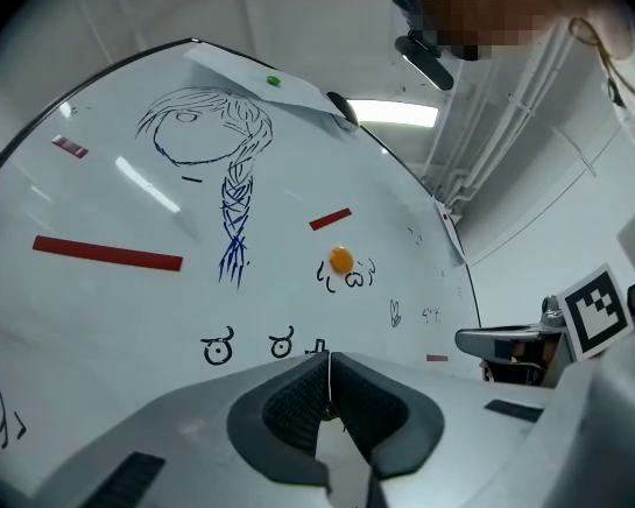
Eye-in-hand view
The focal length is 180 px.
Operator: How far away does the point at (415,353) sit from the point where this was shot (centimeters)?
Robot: 21.1 centimeters.
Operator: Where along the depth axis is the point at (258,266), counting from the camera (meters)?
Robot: 0.137 meters.
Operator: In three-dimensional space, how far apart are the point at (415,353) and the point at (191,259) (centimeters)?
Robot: 28.9 centimeters.
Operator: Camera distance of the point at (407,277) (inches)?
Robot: 10.5 inches.
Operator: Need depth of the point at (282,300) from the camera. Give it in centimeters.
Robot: 13.8 centimeters.
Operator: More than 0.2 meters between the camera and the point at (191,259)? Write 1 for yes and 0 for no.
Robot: 0
